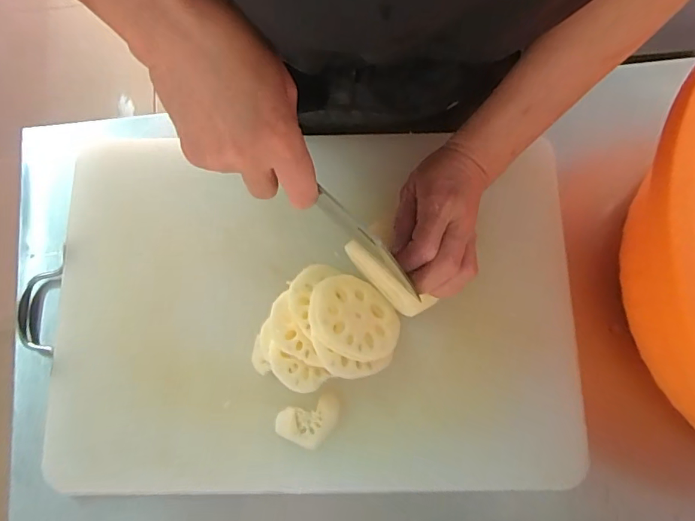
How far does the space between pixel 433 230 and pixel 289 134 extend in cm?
12.1

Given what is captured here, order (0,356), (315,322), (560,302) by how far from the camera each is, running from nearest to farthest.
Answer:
(315,322)
(560,302)
(0,356)

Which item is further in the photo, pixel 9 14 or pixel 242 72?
pixel 9 14

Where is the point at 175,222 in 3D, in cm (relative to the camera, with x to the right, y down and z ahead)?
(-16.3, -3.6, 42.9)

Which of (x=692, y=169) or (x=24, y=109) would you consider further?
(x=24, y=109)

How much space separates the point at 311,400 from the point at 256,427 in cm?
5.2

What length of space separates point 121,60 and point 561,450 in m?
1.558

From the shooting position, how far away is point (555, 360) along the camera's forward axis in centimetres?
39.2

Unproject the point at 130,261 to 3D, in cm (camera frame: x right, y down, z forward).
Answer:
(-20.1, 0.1, 42.2)

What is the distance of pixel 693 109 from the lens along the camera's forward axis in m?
0.283

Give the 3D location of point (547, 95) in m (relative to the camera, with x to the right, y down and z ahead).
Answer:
(0.142, -0.118, 0.324)

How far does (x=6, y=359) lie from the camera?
1.304 metres

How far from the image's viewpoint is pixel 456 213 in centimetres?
32.2

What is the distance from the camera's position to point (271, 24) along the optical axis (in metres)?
0.216

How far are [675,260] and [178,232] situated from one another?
0.387 metres

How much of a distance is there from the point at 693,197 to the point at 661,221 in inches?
0.82

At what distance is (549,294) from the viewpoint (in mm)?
402

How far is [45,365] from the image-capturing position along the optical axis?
0.427 m

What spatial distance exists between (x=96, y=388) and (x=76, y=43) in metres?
1.406

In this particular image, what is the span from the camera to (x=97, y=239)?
0.423m

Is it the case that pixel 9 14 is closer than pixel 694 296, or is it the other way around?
pixel 694 296

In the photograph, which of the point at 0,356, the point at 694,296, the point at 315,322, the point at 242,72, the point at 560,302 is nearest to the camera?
the point at 242,72

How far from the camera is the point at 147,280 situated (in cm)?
41.9
